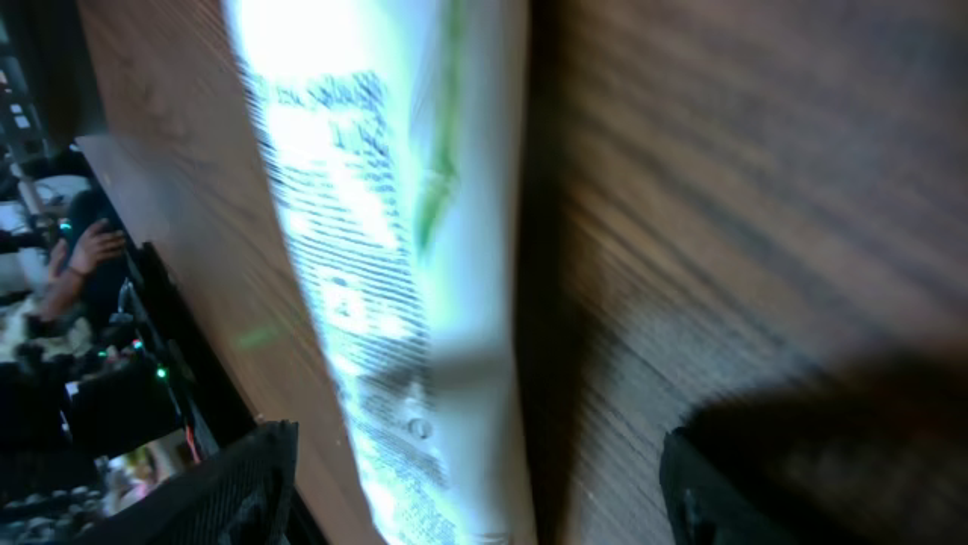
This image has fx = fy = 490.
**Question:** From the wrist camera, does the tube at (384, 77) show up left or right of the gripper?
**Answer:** left

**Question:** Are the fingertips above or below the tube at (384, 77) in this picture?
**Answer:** below

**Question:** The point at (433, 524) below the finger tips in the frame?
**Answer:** yes

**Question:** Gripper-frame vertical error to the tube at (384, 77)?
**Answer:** up by 0.067 metres

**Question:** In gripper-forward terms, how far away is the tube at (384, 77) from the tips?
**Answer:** approximately 0.008 metres

